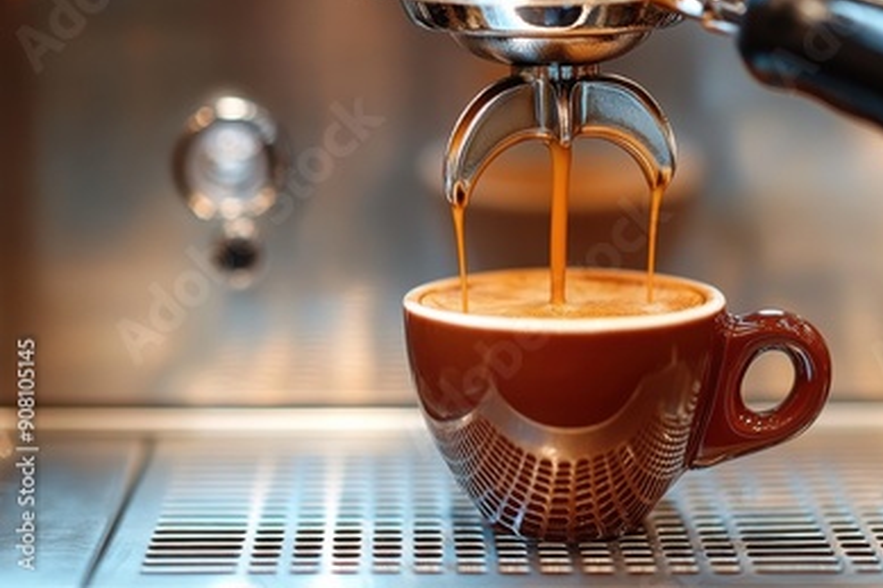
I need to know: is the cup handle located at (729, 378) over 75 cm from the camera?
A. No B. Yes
A
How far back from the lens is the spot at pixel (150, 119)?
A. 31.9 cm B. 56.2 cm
B
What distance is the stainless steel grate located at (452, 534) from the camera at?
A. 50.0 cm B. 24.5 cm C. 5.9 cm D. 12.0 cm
A
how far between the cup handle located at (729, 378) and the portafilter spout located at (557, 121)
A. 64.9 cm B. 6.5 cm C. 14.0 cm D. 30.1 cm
B
